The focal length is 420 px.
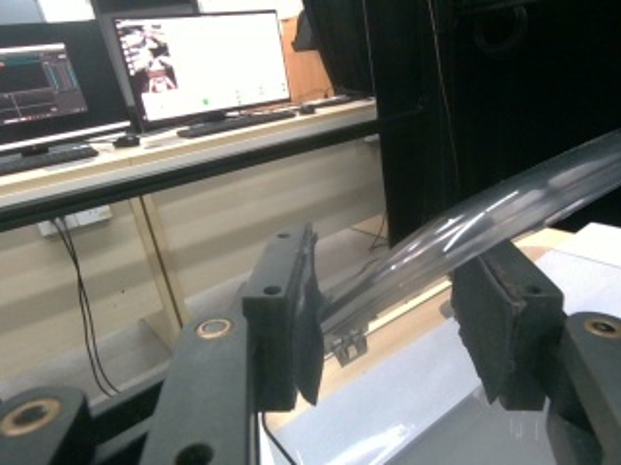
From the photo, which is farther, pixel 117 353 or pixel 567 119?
pixel 117 353

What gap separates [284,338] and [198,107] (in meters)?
1.668

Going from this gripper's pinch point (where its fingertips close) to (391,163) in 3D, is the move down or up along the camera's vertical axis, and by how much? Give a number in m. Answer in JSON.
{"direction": "up", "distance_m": 0.234}

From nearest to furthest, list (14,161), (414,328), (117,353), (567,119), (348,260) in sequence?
(414,328) < (567,119) < (14,161) < (117,353) < (348,260)

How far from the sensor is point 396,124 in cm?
131.4

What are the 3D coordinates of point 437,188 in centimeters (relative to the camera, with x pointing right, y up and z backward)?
(44.8, 15.4, -145.3)

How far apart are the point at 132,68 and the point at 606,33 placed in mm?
1441

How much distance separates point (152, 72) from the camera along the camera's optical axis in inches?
59.48

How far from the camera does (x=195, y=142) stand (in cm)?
135.4

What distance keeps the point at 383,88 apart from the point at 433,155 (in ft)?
1.006

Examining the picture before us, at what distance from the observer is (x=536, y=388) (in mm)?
72

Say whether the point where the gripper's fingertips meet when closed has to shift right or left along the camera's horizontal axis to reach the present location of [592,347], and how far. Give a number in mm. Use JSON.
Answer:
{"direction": "right", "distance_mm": 23}

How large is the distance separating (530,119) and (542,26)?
0.864 ft

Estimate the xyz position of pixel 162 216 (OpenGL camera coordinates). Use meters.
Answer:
(-0.457, 0.051, -1.345)

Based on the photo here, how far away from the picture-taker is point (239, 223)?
150.1 cm

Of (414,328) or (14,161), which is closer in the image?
(414,328)

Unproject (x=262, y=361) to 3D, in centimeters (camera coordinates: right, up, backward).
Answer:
(-0.8, -2.3, -7.6)

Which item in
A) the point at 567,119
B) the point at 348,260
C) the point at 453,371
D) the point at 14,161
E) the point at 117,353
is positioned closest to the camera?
the point at 453,371

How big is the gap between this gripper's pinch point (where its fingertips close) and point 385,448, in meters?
0.210

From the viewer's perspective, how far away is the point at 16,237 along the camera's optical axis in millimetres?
1118

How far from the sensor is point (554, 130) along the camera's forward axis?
1.214 metres

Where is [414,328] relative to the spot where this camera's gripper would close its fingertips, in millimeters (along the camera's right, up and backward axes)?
(76, -80, -267)

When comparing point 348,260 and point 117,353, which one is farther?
point 348,260

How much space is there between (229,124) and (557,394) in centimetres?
161.2

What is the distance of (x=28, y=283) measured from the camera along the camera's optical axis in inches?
45.56

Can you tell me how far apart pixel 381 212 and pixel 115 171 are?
1158 mm

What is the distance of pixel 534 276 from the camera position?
0.073 metres
